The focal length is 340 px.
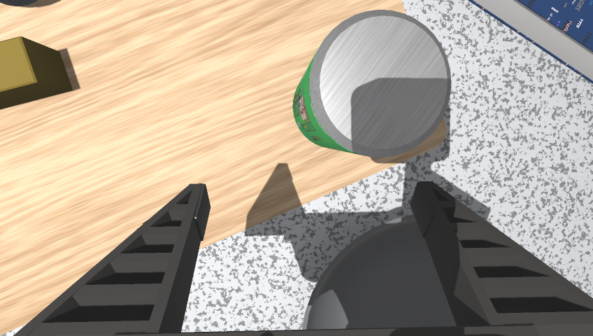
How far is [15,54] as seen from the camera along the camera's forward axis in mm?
211

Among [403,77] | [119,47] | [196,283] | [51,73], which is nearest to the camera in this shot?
[403,77]

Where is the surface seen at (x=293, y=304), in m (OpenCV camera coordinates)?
(-0.002, 0.115, 0.284)

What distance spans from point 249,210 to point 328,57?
16.0 centimetres

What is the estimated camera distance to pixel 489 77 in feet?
0.91

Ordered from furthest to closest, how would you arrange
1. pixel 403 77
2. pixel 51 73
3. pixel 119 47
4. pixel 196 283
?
1. pixel 196 283
2. pixel 119 47
3. pixel 51 73
4. pixel 403 77

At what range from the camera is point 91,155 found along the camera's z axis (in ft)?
0.85

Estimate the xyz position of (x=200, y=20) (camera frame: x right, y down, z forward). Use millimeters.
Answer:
(-73, -112, 257)

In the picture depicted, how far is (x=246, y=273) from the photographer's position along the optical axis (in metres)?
0.28

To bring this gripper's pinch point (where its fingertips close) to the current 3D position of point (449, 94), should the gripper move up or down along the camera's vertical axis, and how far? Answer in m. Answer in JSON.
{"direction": "up", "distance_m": 0.045}

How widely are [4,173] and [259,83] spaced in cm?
20.6

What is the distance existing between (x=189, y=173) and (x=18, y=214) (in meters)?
0.13

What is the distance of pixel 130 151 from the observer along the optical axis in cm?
26.2

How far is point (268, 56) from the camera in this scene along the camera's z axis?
263mm

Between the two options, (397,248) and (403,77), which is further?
(397,248)

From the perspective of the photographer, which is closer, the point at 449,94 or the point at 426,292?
the point at 449,94

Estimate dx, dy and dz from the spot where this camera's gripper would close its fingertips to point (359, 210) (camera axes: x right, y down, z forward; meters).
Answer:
(0.046, 0.025, 0.140)

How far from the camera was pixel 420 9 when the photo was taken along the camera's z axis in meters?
0.27

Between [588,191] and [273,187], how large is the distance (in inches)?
10.86

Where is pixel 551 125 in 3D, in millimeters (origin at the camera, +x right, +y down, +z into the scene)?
(217, -36, 287)

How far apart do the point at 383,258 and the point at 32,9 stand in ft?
1.08

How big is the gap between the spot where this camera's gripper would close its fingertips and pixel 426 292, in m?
0.20

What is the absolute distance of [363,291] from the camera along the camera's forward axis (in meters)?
0.28

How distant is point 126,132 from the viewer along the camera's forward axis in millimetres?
260

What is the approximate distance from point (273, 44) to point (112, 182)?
16.6 cm

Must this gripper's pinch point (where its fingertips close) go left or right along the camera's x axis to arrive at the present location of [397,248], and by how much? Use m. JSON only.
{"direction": "right", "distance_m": 0.077}

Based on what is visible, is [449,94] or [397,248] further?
[397,248]
